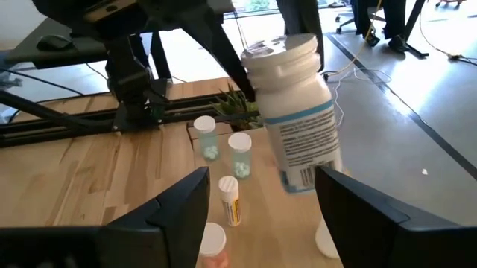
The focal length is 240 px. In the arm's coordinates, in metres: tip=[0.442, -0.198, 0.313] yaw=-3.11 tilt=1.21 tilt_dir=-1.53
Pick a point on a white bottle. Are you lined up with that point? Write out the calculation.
White bottle: pixel (280, 59)
Spot straight below the gripper: below the image
Error right in the image ≈ 0.007 m
Error up in the image ≈ 0.030 m
Image right, in the arm's axes = (cos(yaw), sin(yaw)) = (cos(-3.11), sin(-3.11)) = (-1.000, -0.032)
Image up, in the arm's axes = (-sin(yaw), cos(yaw)) = (0.032, -1.000)
Move = error right · image right + error up · image up = 0.007 · (-1.000, -0.032) + 0.030 · (0.032, -1.000) = (-0.006, -0.030) m
Goal = tip + move = (0.442, -0.198) + (-0.006, -0.030) = (0.436, -0.228) m
Distance to move = √((-0.006)² + (-0.030)²) = 0.031 m
Lined up (within 0.02 m)? 0.031 ≥ 0.02, so no
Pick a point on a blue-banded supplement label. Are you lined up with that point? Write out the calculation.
Blue-banded supplement label: pixel (302, 131)
Spot straight below the gripper: below the image
Error right in the image ≈ 0.019 m
Error up in the image ≈ 0.021 m
Image right, in the arm's axes = (cos(yaw), sin(yaw)) = (cos(-3.11), sin(-3.11)) = (-1.000, -0.032)
Image up, in the arm's axes = (-sin(yaw), cos(yaw)) = (0.032, -1.000)
Move = error right · image right + error up · image up = 0.019 · (-1.000, -0.032) + 0.021 · (0.032, -1.000) = (-0.018, -0.022) m
Goal = tip + move = (0.442, -0.198) + (-0.018, -0.022) = (0.424, -0.220) m
Distance to move = √((-0.018)² + (-0.022)²) = 0.028 m
Lined up (within 0.02 m)? 0.028 ≥ 0.02, so no
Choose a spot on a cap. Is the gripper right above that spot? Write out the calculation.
Cap: pixel (239, 138)
Spot straight below the gripper: below the image
Error right in the image ≈ -0.018 m
Error up in the image ≈ 0.138 m
Image right, in the arm's axes = (cos(yaw), sin(yaw)) = (cos(-3.11), sin(-3.11)) = (-1.000, -0.032)
Image up, in the arm's axes = (-sin(yaw), cos(yaw)) = (0.032, -1.000)
Move = error right · image right + error up · image up = -0.018 · (-1.000, -0.032) + 0.138 · (0.032, -1.000) = (0.022, -0.137) m
Goal = tip + move = (0.442, -0.198) + (0.022, -0.137) = (0.464, -0.335) m
Distance to move = √(0.022² + (-0.137)²) = 0.139 m
Lined up (within 0.02 m)? 0.139 ≥ 0.02, so no
